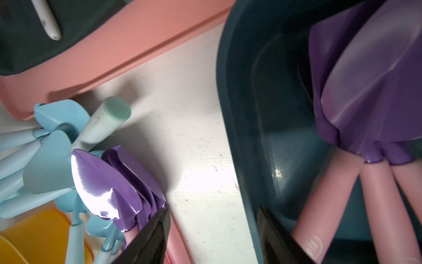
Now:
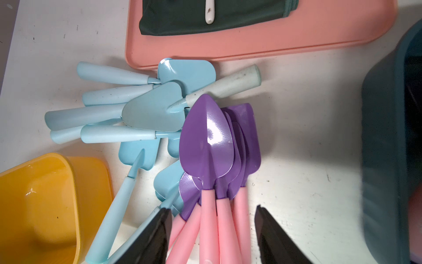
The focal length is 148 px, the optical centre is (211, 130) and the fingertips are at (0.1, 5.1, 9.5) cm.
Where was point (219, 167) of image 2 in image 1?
[132, 205]
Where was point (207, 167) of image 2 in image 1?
[119, 211]
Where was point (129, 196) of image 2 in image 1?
[82, 240]
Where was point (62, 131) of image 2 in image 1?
out of view
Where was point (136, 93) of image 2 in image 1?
[29, 155]
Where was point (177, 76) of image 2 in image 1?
[58, 121]
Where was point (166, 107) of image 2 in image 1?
[65, 156]
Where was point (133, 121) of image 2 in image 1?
[39, 185]
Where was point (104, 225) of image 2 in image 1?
out of view
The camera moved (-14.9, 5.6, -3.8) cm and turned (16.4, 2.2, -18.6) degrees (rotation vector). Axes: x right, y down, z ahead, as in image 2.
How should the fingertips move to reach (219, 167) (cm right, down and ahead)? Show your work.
Same point in image 1: (132, 205)
Lens distortion: small
With the camera's turn undone = (132, 205) rotated by (-16.4, -2.2, 18.6) degrees = (76, 231)
Shift in x = 76 − 219 = -143 px
Pixels from centre = 76 − 211 = -135 px
Depth = (focal length × move right − pixels from centre × move ahead) / shift = (148 × (-14.9) − (-135) × (-3.8)) / (-143) = (-2205.2 − 513) / (-143) = -2718.2 / (-143) = 19.0 cm
Right of the camera ≈ 1.0 cm
Down from the camera ≈ 4.4 cm
Offset = (right, down, depth) − fingertips = (1.0, 4.4, 19.0) − (0.1, 5.1, 9.5) = (0.9, -0.7, 9.5) cm
If I closed now, would that point be between the fingertips? no
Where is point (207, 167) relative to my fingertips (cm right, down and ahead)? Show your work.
Same point in image 1: (119, 211)
Lens distortion: small
With the camera's turn undone = (119, 211) rotated by (-16.4, -2.2, 18.6) degrees = (57, 234)
Shift in x = 57 − 207 = -150 px
Pixels from centre = 57 − 211 = -154 px
Depth = (focal length × move right − pixels from centre × move ahead) / shift = (148 × (-14.9) − (-154) × (-3.8)) / (-150) = (-2205.2 − 585.2) / (-150) = -2790.4 / (-150) = 18.6 cm
Right of the camera ≈ -0.6 cm
Down from the camera ≈ 4.3 cm
Offset = (right, down, depth) − fingertips = (-0.6, 4.3, 18.6) − (0.1, 5.1, 9.5) = (-0.7, -0.8, 9.1) cm
If I closed now, would that point be between the fingertips? no
